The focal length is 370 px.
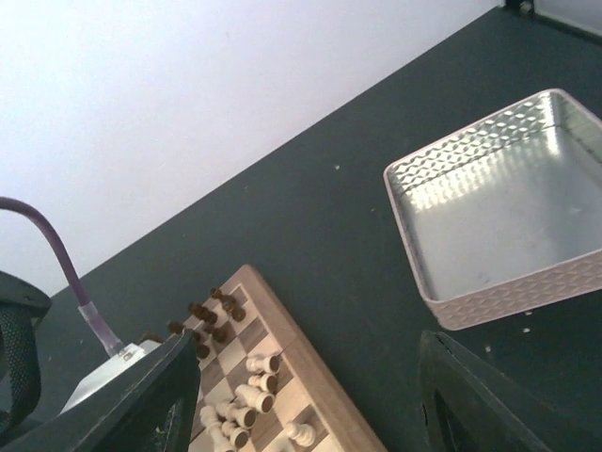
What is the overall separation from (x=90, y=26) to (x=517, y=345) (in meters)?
0.635

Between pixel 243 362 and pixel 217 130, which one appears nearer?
pixel 243 362

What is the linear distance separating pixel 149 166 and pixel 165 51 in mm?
209

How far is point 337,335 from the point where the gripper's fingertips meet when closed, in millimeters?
274

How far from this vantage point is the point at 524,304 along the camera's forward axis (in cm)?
27.4

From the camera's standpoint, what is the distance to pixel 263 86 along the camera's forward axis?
607mm

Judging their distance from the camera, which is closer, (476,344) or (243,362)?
(476,344)

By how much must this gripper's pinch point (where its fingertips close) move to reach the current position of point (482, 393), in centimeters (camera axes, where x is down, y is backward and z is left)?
(-0.5, 3.3, -2.9)

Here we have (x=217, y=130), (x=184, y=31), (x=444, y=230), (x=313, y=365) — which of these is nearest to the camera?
(x=313, y=365)

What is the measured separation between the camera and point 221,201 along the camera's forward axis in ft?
2.115

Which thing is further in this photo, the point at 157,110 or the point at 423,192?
the point at 157,110

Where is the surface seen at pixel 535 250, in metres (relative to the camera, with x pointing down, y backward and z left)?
(0.020, -0.302, -0.197)

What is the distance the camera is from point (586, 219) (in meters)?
0.294

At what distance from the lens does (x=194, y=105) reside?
0.611 m

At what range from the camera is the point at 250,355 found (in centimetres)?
36.9

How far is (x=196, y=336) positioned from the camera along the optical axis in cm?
42.3

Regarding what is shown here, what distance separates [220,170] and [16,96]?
333mm

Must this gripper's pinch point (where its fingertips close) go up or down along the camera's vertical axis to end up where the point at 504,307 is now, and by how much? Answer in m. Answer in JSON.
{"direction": "down", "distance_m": 0.028}

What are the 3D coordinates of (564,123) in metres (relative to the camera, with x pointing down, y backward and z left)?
(-0.095, -0.335, -0.247)

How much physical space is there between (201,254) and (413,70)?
43.7 cm

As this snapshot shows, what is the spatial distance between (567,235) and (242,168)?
536 mm

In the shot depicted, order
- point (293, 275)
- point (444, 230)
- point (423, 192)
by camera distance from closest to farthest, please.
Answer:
point (444, 230) → point (423, 192) → point (293, 275)

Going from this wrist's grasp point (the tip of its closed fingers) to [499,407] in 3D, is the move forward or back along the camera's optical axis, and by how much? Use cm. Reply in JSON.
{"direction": "back", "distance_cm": 3.8}

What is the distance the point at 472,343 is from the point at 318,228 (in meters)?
0.228

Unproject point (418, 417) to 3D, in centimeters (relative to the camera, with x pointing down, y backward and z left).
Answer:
(14.4, -27.7, -9.2)

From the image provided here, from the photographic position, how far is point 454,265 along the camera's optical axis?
332mm

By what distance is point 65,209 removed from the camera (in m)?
0.706
